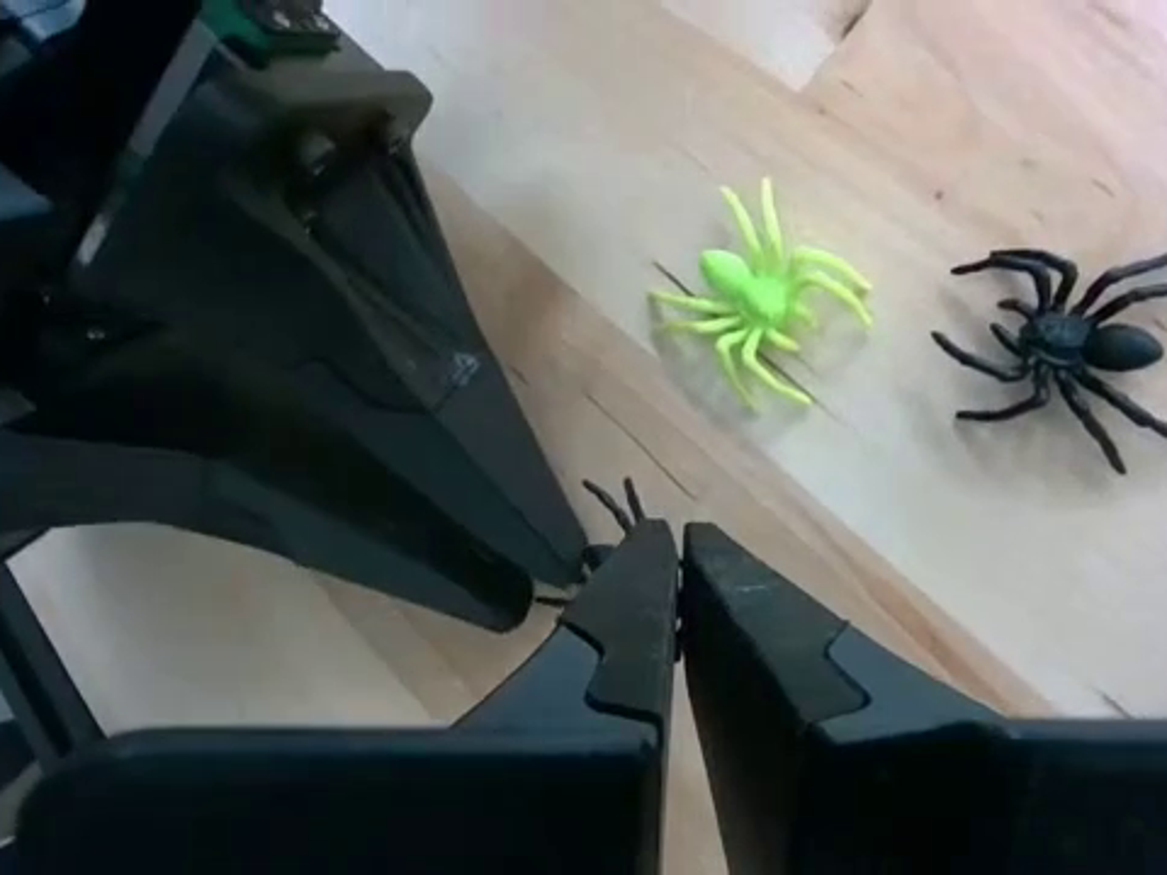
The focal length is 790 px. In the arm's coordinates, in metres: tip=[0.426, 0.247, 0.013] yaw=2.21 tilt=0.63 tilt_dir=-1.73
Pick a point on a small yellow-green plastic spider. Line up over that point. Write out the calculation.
Small yellow-green plastic spider: at (757, 283)
Going straight down, the gripper lands at: (721, 561)
Gap right in the image ≈ 0.007 m
Gap up in the image ≈ 0.042 m
Image right, in the arm's axes = (cos(yaw), sin(yaw)) = (cos(2.21), sin(2.21)) = (-0.597, 0.803)
Image up, in the arm's axes = (-sin(yaw), cos(yaw)) = (-0.803, -0.597)
Move = gap right * image right + gap up * image up = 0.007 * (-0.597, 0.803) + 0.042 * (-0.803, -0.597) = (-0.038, -0.019) m
Goal = tip + move = (0.426, 0.247) + (-0.038, -0.019) = (0.388, 0.228) m
Distance to move = sqrt((-0.038)^2 + (-0.019)^2) = 0.042 m
Lined up before the move (within 0.02 m)? 0.042 >= 0.02, so no
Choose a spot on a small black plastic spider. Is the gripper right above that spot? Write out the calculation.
Small black plastic spider: at (1066, 341)
Going straight down, the gripper lands at: (721, 561)
Gap right in the image ≈ 0.047 m
Gap up in the image ≈ 0.030 m
Image right, in the arm's axes = (cos(yaw), sin(yaw)) = (cos(2.21), sin(2.21)) = (-0.597, 0.803)
Image up, in the arm's axes = (-sin(yaw), cos(yaw)) = (-0.803, -0.597)
Move = gap right * image right + gap up * image up = 0.047 * (-0.597, 0.803) + 0.030 * (-0.803, -0.597) = (-0.052, 0.020) m
Goal = tip + move = (0.426, 0.247) + (-0.052, 0.020) = (0.374, 0.267) m
Distance to move = sqrt((-0.052)^2 + 0.020^2) = 0.056 m
Lined up (within 0.02 m)? 0.056 >= 0.02, so no
